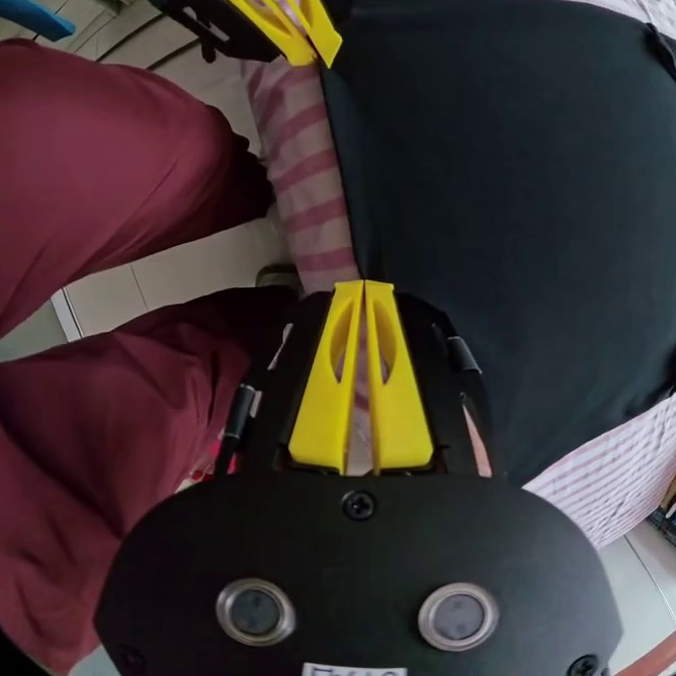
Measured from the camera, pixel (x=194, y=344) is 0.342 meters away.
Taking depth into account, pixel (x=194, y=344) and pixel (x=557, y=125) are 0.438 meters apart.
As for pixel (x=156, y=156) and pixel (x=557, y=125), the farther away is pixel (x=156, y=156).
